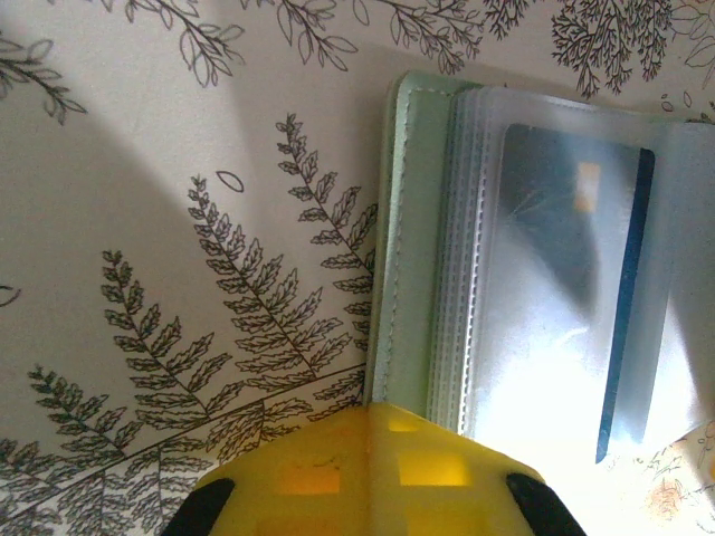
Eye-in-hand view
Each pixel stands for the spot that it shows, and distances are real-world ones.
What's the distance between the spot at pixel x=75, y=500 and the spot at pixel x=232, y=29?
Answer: The vector from the spot at pixel x=75, y=500 to the spot at pixel x=232, y=29 has a length of 8.3 centimetres.
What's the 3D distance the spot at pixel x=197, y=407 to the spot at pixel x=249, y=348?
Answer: Going straight from the spot at pixel x=197, y=407 to the spot at pixel x=249, y=348 covers 1.4 centimetres.
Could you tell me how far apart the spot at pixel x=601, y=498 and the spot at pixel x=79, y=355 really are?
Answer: The distance separating the spot at pixel x=601, y=498 and the spot at pixel x=79, y=355 is roughly 16.1 centimetres.
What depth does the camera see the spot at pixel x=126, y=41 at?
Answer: Relative to the camera, the spot at pixel x=126, y=41 sits at a depth of 6.6 centimetres.
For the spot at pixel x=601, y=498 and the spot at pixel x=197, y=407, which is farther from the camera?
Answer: Depth comparison of the spot at pixel x=601, y=498 and the spot at pixel x=197, y=407: the farther is the spot at pixel x=601, y=498.
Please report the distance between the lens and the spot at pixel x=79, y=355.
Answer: The spot at pixel x=79, y=355 lies at roughly 6.9 centimetres from the camera.
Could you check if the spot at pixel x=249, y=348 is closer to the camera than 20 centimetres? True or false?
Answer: true
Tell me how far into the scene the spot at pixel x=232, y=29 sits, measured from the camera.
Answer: Judging by eye, the spot at pixel x=232, y=29 is 7.2 centimetres from the camera.
